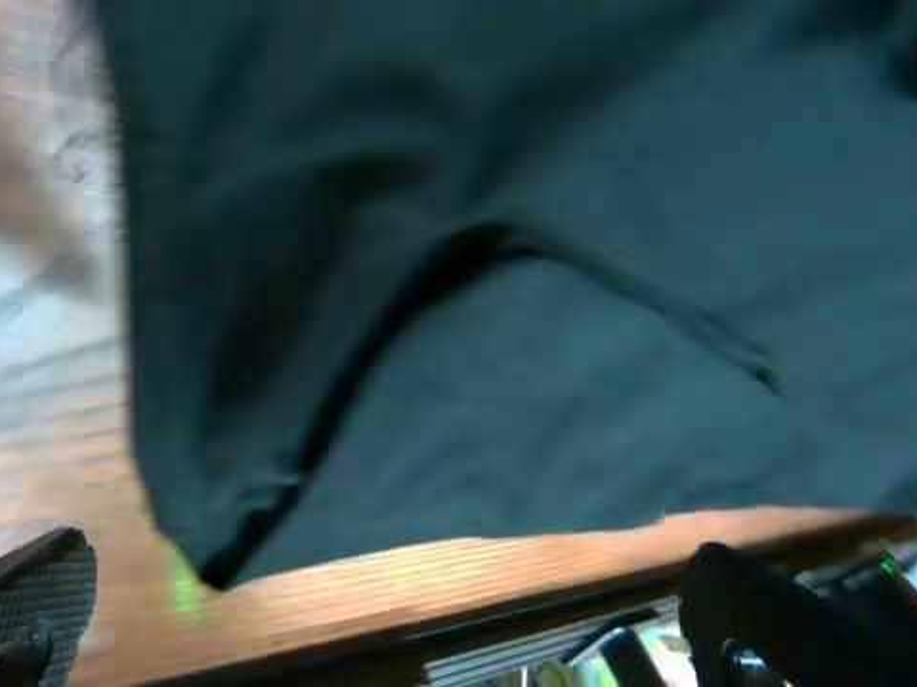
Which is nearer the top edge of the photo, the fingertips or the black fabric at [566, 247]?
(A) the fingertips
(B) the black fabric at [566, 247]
(B)

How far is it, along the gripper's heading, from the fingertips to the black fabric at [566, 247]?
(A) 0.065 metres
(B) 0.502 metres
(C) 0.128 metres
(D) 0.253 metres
(A)

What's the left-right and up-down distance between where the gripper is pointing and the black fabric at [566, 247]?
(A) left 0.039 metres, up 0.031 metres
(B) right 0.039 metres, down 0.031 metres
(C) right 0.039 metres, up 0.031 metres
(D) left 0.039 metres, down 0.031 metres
(C)

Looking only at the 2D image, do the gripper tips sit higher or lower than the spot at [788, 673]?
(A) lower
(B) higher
(B)

